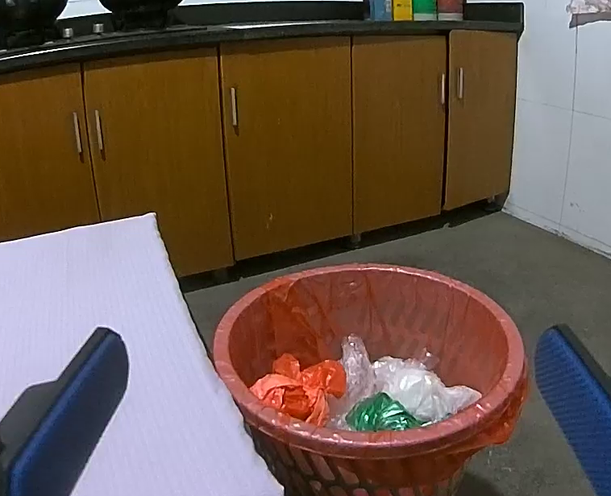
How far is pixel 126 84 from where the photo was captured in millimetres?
1203

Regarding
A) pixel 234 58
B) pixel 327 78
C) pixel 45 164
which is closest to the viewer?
pixel 45 164

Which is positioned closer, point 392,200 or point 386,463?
point 386,463

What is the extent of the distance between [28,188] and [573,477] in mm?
1445

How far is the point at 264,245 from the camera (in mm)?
1565

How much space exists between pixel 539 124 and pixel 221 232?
1239 millimetres

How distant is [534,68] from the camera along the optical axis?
1.645 meters

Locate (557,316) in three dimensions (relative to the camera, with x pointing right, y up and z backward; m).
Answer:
(0.704, -0.206, -1.260)

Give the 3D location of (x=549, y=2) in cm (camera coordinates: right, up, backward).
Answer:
(89.0, 88.6, -148.4)

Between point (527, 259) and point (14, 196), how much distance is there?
161.7cm

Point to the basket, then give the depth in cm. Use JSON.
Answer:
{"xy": [384, 469], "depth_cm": 34.1}

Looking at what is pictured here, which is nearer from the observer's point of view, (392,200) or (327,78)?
(327,78)

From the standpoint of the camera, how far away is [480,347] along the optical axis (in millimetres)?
478

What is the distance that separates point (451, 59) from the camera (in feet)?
5.169

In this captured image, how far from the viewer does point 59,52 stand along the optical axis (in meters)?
1.085

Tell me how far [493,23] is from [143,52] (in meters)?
1.237

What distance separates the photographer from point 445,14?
72.94 inches

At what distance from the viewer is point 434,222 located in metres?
1.903
